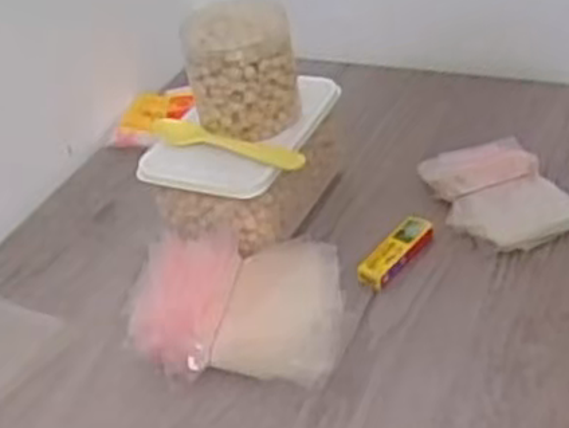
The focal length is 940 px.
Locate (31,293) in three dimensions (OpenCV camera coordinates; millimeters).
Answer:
(-236, 74, 893)

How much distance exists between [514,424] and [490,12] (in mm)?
476

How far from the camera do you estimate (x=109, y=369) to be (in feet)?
2.617

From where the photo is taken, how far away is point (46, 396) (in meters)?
0.784

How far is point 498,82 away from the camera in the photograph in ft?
3.657

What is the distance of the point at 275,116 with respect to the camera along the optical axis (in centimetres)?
87.7

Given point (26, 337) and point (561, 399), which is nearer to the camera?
point (561, 399)

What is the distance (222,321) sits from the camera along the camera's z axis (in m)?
0.778

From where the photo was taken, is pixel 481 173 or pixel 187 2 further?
pixel 481 173

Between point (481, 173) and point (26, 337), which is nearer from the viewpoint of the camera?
point (26, 337)

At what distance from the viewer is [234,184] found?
0.824 metres

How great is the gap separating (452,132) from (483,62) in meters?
0.101

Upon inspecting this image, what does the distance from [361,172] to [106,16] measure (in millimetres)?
337

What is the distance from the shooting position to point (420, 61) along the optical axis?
1.100 meters

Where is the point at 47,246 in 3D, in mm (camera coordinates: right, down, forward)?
(-234, 32, 944)

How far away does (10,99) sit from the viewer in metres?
0.854

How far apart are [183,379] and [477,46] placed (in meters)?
0.527

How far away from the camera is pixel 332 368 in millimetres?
744

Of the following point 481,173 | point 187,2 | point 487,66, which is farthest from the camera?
point 487,66

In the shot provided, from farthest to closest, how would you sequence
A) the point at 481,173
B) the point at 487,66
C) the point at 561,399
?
the point at 487,66 → the point at 481,173 → the point at 561,399

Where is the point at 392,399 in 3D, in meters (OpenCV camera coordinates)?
(0.083, 0.142, 0.726)

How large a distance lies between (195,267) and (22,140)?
0.256 metres

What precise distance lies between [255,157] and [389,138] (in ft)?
0.823
